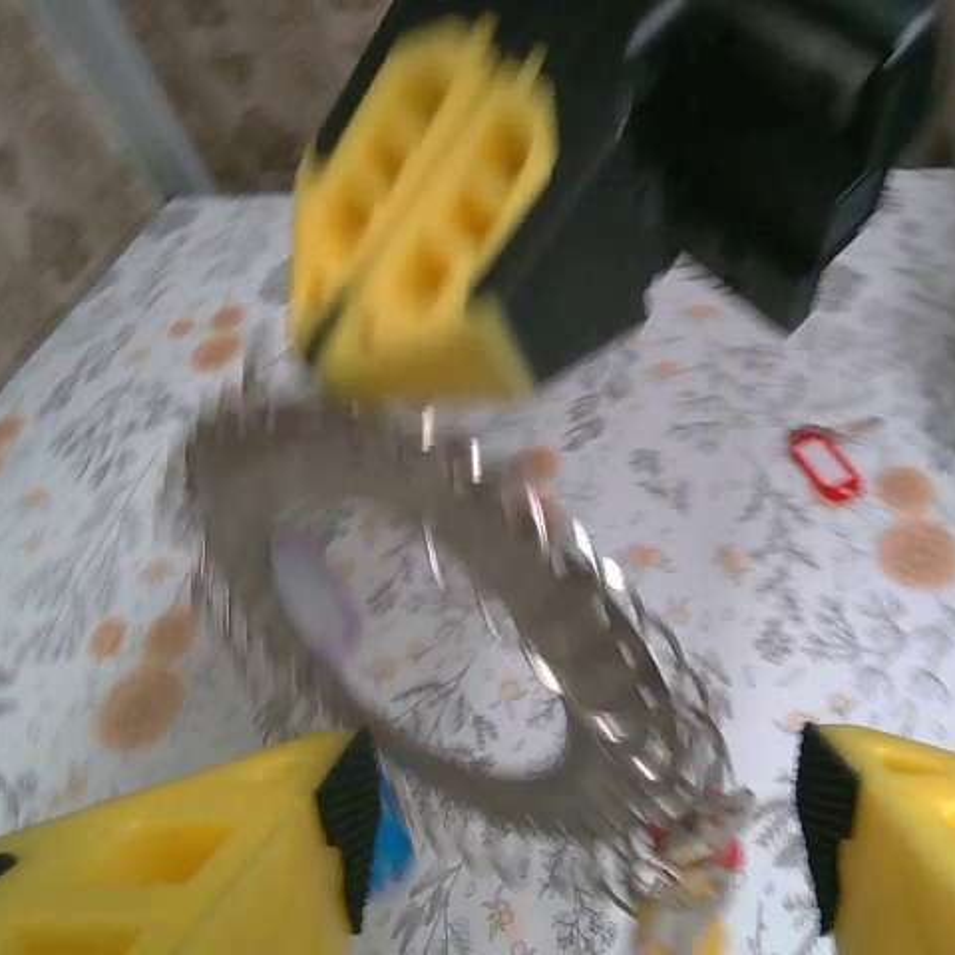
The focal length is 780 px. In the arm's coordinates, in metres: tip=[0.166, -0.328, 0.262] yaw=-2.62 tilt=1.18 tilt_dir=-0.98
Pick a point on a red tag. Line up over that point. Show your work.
Red tag: pixel (814, 448)
Spot straight below the gripper: below the image
Error right in the image ≈ 0.092 m
Error up in the image ≈ 0.260 m
Image right, in the arm's axes = (cos(yaw), sin(yaw)) = (cos(-2.62), sin(-2.62)) = (-0.867, -0.498)
Image up, in the arm's axes = (-sin(yaw), cos(yaw)) = (0.498, -0.867)
Move = error right · image right + error up · image up = 0.092 · (-0.867, -0.498) + 0.260 · (0.498, -0.867) = (0.050, -0.271) m
Goal = tip + move = (0.166, -0.328) + (0.050, -0.271) = (0.216, -0.599) m
Distance to move = √(0.050² + (-0.271)²) = 0.276 m
Lined up already (within 0.02 m)? 0.276 ≥ 0.02, so no
